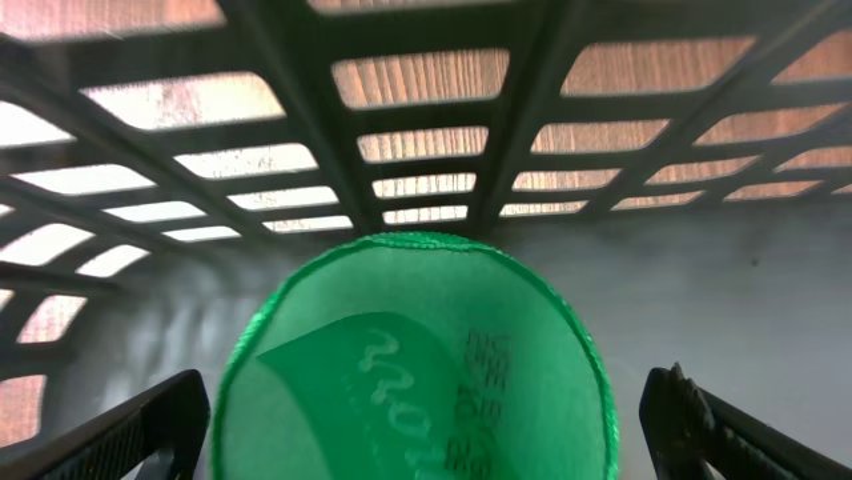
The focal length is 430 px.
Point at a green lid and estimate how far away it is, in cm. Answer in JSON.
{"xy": [416, 371], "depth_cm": 6.8}
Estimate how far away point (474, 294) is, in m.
0.07
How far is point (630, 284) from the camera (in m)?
0.15
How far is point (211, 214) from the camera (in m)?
0.11
